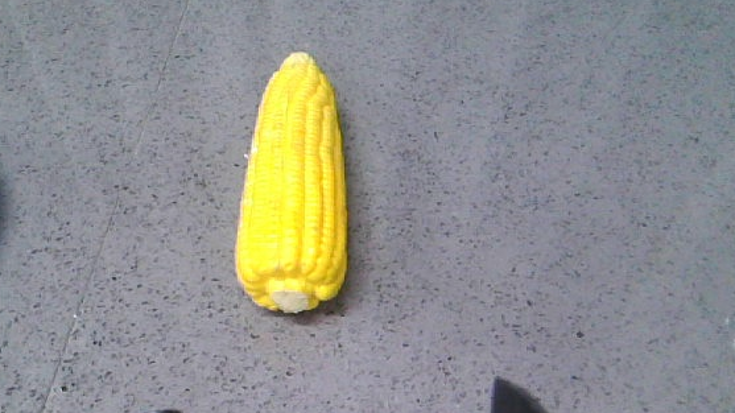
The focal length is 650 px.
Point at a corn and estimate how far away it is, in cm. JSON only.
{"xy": [292, 224], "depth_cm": 28.5}
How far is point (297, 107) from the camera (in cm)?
33.7
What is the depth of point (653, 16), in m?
0.48
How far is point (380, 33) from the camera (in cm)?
46.1
